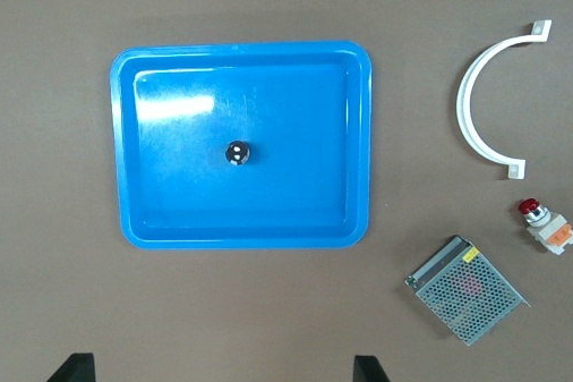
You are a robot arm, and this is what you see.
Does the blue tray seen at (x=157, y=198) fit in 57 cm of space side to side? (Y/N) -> Y.
